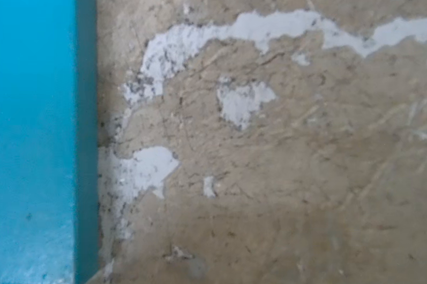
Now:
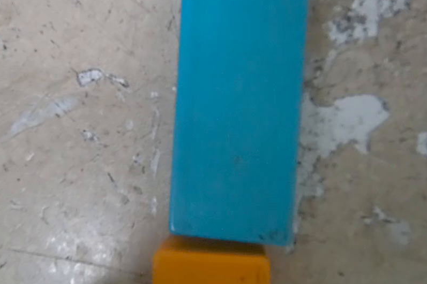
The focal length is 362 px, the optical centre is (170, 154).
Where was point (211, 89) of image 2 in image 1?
[6, 155]
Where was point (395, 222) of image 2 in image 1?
[191, 258]
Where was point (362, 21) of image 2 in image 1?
[150, 82]
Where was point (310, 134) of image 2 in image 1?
[116, 184]
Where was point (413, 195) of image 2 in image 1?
[204, 233]
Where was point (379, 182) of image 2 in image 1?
[175, 223]
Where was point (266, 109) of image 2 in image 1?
[50, 171]
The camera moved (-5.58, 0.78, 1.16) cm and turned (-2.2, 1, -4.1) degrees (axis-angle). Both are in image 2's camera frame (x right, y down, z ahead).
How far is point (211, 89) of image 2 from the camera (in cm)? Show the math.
Same point in image 1: (6, 155)
Lens distortion: small
With the camera's turn undone = (6, 155) rotated by (2.2, -1, 4.1) degrees = (-1, 129)
Disparity in x = -1 - 211 = -212 px
Pixels from centre = -1 - 170 = -171 px
Depth = (focal length * move right - pixels from centre * move ahead) / disparity = (362 * (-5.58) - (-171) * 1.16) / (-212) = (-2019.96 - (-198.36)) / (-212) = -1821.6 / (-212) = 8.6 cm
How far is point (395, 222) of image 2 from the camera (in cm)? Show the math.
Same point in image 1: (191, 258)
Lens distortion: small, but non-square pixels can throw off triangulation
Estimated depth ≈ 9.4 cm
